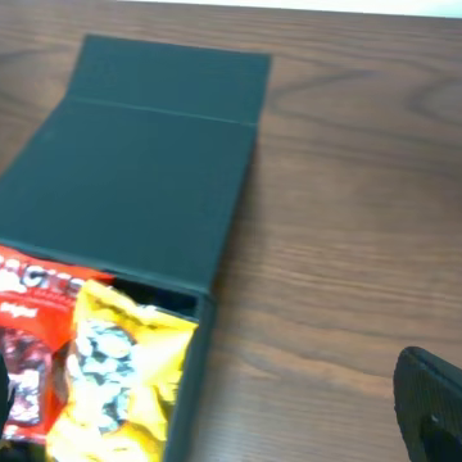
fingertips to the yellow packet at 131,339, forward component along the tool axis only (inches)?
About 6.0 inches.
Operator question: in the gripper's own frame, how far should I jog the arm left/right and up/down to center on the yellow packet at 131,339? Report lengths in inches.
Move the gripper 1.7 inches left and 4.4 inches down.
